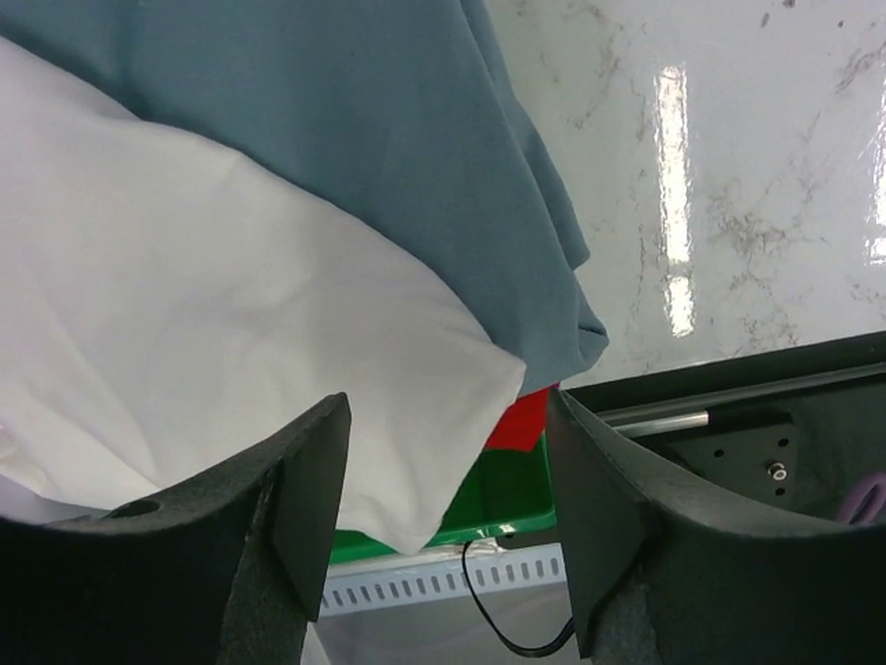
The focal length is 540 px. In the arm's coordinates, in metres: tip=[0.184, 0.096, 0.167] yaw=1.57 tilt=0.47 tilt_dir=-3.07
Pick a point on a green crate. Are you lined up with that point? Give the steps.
Green crate: at (485, 498)
Spot straight below the gripper: (449, 355)
Offset right in the image ≈ 0.017 m
Offset up in the image ≈ -0.139 m
Image right, in the arm's axes = (cos(yaw), sin(yaw)) = (cos(1.57), sin(1.57)) = (0.001, 1.000)
Image up, in the arm's axes = (-sin(yaw), cos(yaw)) = (-1.000, 0.001)
Move = offset right * image right + offset up * image up = 0.017 * (0.001, 1.000) + (-0.139) * (-1.000, 0.001) = (0.139, 0.017) m
Target = tip + move = (0.184, 0.096) + (0.139, 0.017) = (0.323, 0.113) m
Distance to move = sqrt(0.139^2 + 0.017^2) = 0.140 m
Lined up (within 0.02 m)? 0.140 >= 0.02, so no
